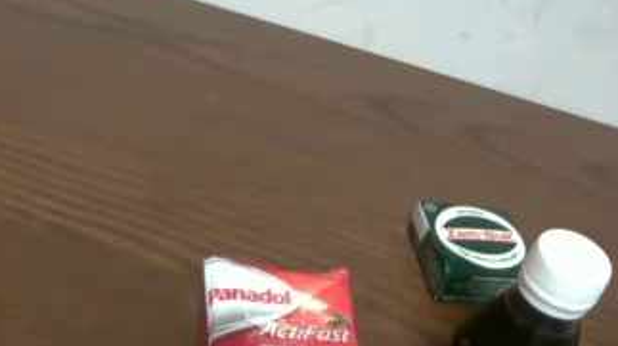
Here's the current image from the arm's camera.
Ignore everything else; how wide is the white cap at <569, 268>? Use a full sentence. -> The white cap at <569, 268> is roughly 3.0 centimetres across.
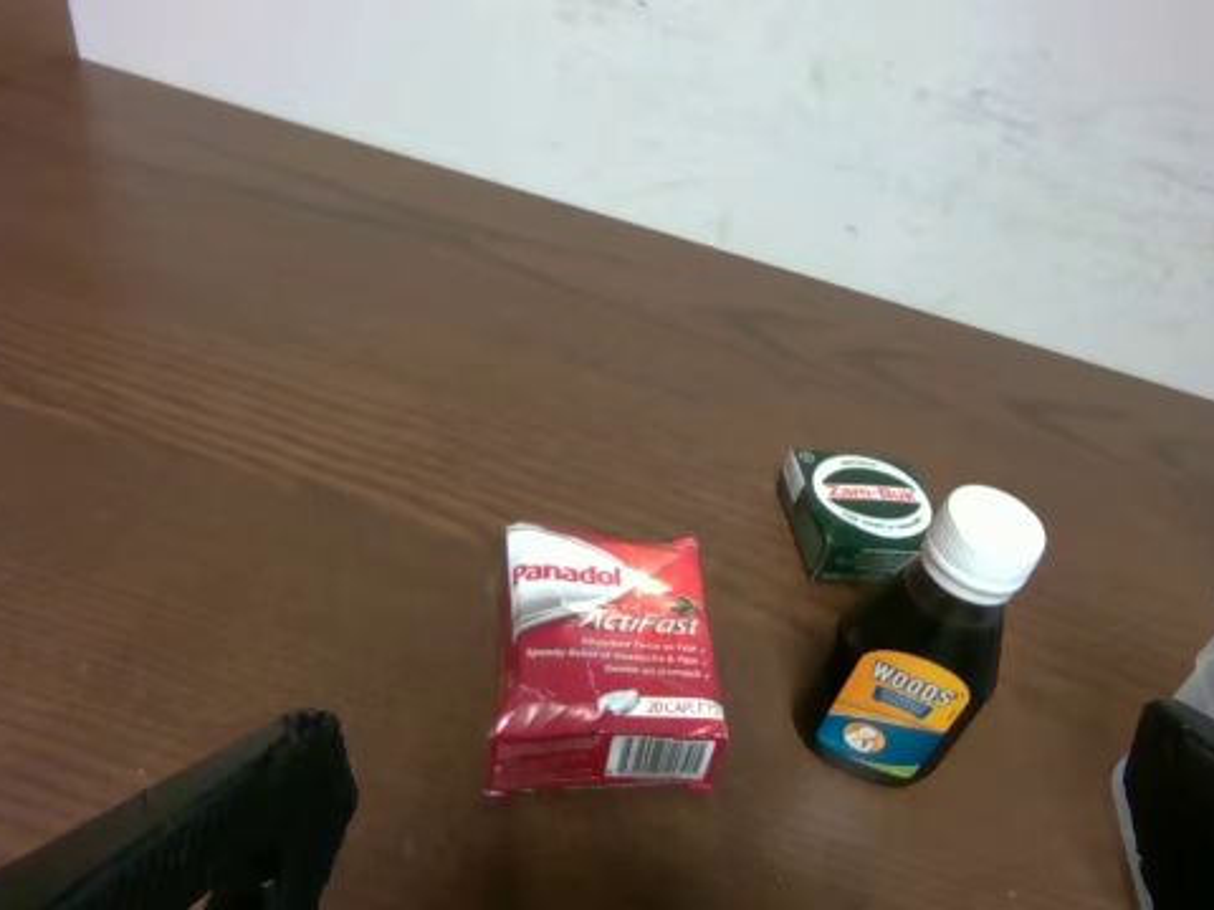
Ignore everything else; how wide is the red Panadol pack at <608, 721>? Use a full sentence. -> The red Panadol pack at <608, 721> is roughly 6.5 centimetres across.
